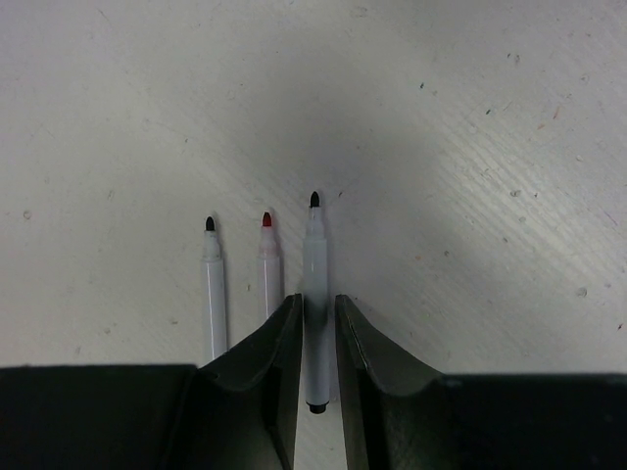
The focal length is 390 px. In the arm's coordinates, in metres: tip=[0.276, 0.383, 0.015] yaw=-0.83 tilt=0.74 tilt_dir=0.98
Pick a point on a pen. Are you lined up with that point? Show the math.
Pen: at (314, 245)
Where the gripper would land if it went straight down: (318, 286)
Gap right in the image ≈ -0.001 m
Gap up in the image ≈ 0.016 m
Image right, in the arm's axes = (cos(yaw), sin(yaw)) = (cos(-0.83), sin(-0.83)) = (0.675, -0.738)
Image up, in the arm's axes = (-sin(yaw), cos(yaw)) = (0.738, 0.675)
Move = gap right * image right + gap up * image up = -0.001 * (0.675, -0.738) + 0.016 * (0.738, 0.675) = (0.011, 0.012) m
Target = tip + move = (0.276, 0.383) + (0.011, 0.012) = (0.287, 0.395) m
Distance to move = sqrt(0.011^2 + 0.012^2) = 0.016 m
Lined up (within 0.02 m)? 0.016 < 0.02, so yes
